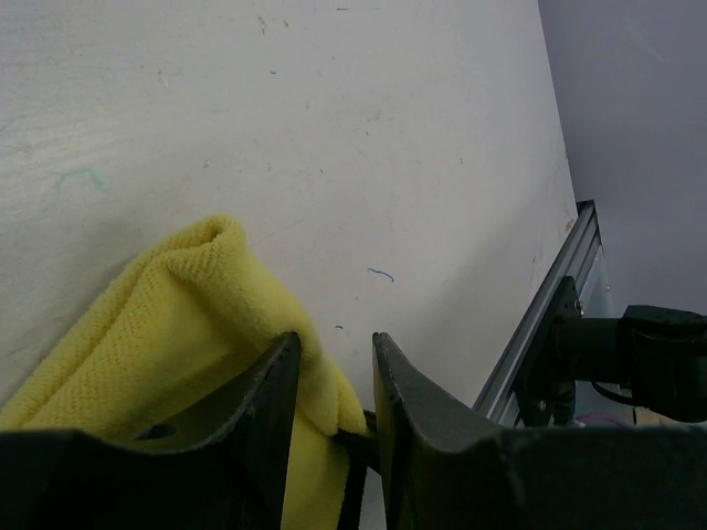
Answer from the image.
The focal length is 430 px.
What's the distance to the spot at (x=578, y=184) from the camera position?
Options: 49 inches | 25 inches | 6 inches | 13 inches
25 inches

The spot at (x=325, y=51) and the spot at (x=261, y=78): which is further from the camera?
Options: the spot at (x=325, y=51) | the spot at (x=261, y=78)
the spot at (x=325, y=51)

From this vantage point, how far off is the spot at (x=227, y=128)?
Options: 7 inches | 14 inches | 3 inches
7 inches

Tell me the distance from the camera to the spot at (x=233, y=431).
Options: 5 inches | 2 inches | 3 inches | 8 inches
3 inches

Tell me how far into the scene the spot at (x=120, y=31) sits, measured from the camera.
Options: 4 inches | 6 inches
6 inches

